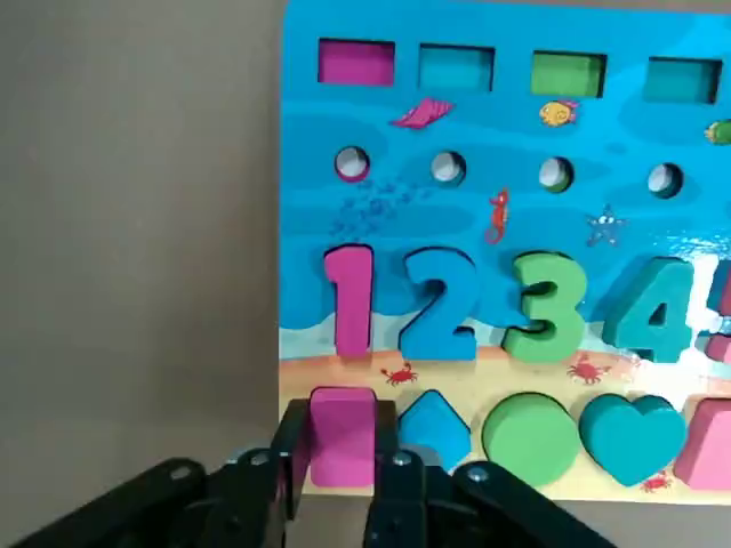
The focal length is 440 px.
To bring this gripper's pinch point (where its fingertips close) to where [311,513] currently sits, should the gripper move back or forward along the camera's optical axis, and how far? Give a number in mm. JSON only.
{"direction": "forward", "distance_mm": 20}

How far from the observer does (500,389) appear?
162mm

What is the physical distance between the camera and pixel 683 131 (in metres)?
0.147

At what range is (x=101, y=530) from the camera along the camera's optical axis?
3.32 inches

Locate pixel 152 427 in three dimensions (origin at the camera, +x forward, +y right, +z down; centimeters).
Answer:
(16.6, -8.1, 5.6)

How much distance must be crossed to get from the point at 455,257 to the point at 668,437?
0.104 m

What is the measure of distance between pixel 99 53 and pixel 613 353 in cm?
20.5

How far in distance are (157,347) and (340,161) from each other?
94mm

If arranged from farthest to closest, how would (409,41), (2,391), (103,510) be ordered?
(2,391) → (409,41) → (103,510)

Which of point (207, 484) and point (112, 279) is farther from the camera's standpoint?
point (112, 279)

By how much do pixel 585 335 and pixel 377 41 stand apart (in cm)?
12.4

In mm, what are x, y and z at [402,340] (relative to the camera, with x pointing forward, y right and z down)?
(155, 12, 21)

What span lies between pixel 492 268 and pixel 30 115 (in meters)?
0.164

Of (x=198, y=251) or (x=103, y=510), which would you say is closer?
(x=103, y=510)

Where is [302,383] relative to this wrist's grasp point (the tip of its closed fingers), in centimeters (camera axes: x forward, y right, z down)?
(0.5, -1.5, -1.3)

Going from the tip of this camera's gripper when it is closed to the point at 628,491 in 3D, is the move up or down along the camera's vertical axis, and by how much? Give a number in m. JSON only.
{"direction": "down", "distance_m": 0.031}

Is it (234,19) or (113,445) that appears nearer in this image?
(234,19)

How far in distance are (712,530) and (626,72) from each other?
0.181 metres

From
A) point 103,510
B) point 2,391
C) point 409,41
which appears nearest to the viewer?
point 103,510

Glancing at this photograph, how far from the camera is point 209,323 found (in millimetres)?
159

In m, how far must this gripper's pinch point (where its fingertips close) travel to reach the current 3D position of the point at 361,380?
0.016

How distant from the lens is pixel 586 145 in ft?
0.483

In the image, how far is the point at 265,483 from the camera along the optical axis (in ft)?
0.325

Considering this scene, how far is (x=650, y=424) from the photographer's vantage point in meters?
0.159

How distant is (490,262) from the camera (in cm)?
15.2

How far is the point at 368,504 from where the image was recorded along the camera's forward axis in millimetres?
177

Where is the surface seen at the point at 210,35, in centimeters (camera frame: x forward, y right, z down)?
(14.3, -5.1, -8.0)
